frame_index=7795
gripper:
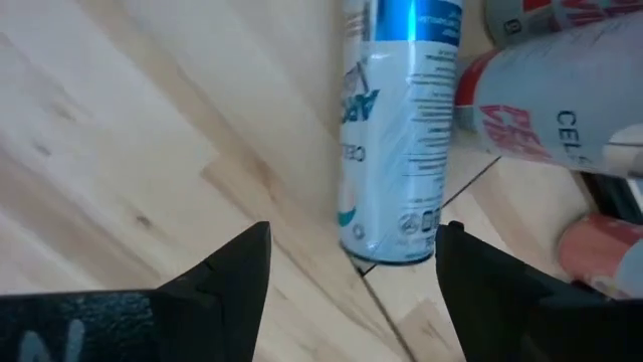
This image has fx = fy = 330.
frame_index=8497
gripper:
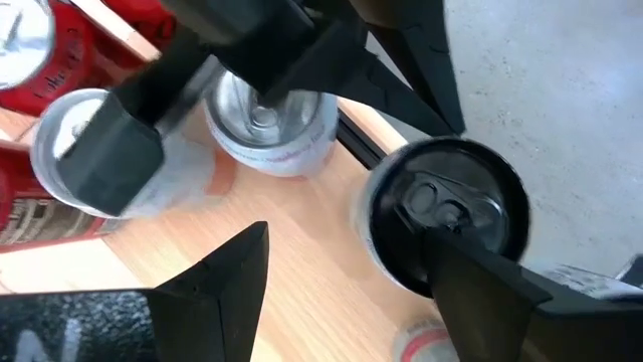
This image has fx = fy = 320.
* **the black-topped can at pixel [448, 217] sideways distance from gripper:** right by 1.2 in
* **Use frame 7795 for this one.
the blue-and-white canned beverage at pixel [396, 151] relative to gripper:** right by 0.9 in, then up by 0.7 in, then forward by 2.0 in
